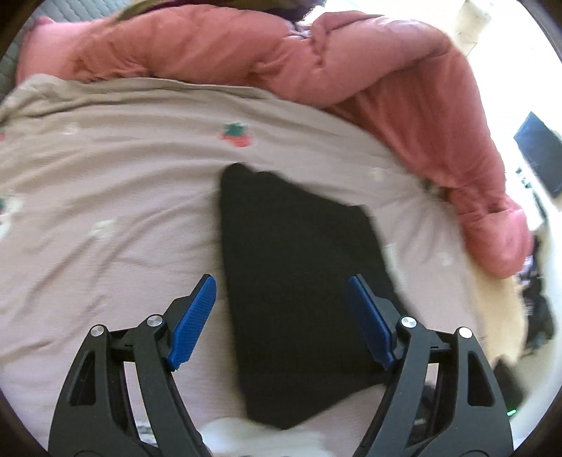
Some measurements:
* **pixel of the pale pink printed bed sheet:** 105,175
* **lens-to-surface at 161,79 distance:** 28.9 cm
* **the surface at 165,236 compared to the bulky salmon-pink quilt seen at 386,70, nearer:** the surface at 165,236
